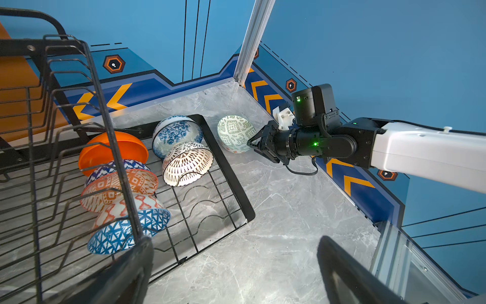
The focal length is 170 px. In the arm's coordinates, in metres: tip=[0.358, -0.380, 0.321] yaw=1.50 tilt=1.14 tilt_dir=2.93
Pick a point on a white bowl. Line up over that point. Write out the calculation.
White bowl: at (188, 162)
Spot straight below the gripper: (187, 277)
Error right in the picture ≈ -0.037 m
Error up in the picture ≈ 0.195 m
Picture right, in the arm's axes = (cos(yaw), sin(yaw)) = (cos(1.50), sin(1.50)) = (0.071, 0.997)
Picture up, in the arm's axes = (-sin(yaw), cos(yaw)) = (-0.997, 0.071)
Move = error right × picture right + error up × picture up = -0.037 × (0.071, 0.997) + 0.195 × (-0.997, 0.071) = (-0.197, -0.023) m
Goal = tip + move = (0.358, -0.380) + (-0.197, -0.023) = (0.161, -0.403) m
Distance to move = √((-0.197)² + (-0.023)²) = 0.198 m
Lined up before moving (within 0.02 m)? 0.198 ≥ 0.02, so no
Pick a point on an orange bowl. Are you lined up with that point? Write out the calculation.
Orange bowl: at (95, 155)
Spot straight below the gripper: (187, 277)
Error right in the picture ≈ -0.197 m
Error up in the picture ≈ 0.163 m
Picture right, in the arm's axes = (cos(yaw), sin(yaw)) = (cos(1.50), sin(1.50)) = (0.071, 0.997)
Picture up, in the arm's axes = (-sin(yaw), cos(yaw)) = (-0.997, 0.071)
Move = error right × picture right + error up × picture up = -0.197 × (0.071, 0.997) + 0.163 × (-0.997, 0.071) = (-0.176, -0.185) m
Goal = tip + move = (0.358, -0.380) + (-0.176, -0.185) = (0.182, -0.565) m
Distance to move = √((-0.176)² + (-0.185)²) = 0.255 m
Lined up (within 0.02 m)? 0.255 ≥ 0.02, so no
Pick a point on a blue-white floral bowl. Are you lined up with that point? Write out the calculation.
Blue-white floral bowl: at (183, 130)
Spot straight below the gripper: (187, 277)
Error right in the picture ≈ -0.064 m
Error up in the picture ≈ 0.289 m
Picture right, in the arm's axes = (cos(yaw), sin(yaw)) = (cos(1.50), sin(1.50)) = (0.071, 0.997)
Picture up, in the arm's axes = (-sin(yaw), cos(yaw)) = (-0.997, 0.071)
Move = error right × picture right + error up × picture up = -0.064 × (0.071, 0.997) + 0.289 × (-0.997, 0.071) = (-0.293, -0.043) m
Goal = tip + move = (0.358, -0.380) + (-0.293, -0.043) = (0.065, -0.423) m
Distance to move = √((-0.293)² + (-0.043)²) = 0.296 m
Lined up (within 0.02 m)? 0.296 ≥ 0.02, so no
